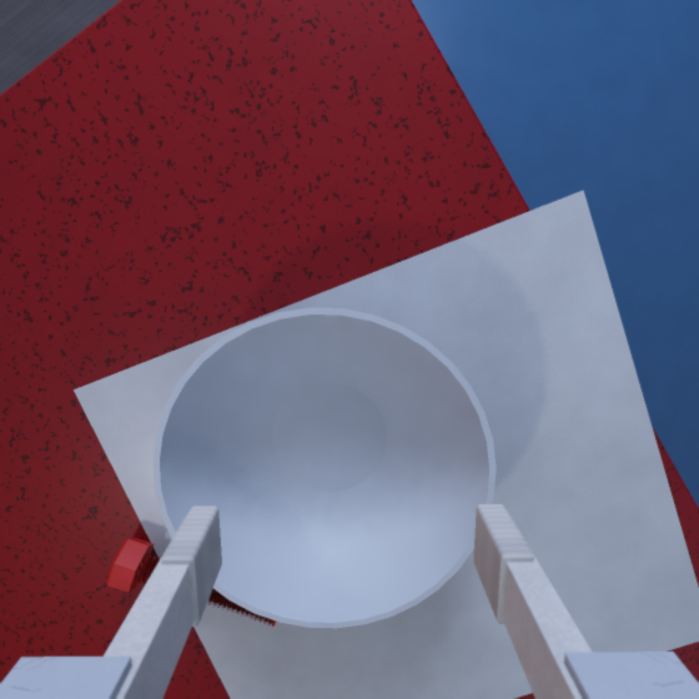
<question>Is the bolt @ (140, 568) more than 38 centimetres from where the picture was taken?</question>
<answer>No.</answer>
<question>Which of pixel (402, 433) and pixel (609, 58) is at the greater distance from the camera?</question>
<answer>Pixel (609, 58).</answer>
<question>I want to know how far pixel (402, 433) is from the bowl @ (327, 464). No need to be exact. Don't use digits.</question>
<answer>Five centimetres.</answer>
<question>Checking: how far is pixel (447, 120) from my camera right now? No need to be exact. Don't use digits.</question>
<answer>Twenty-five centimetres.</answer>
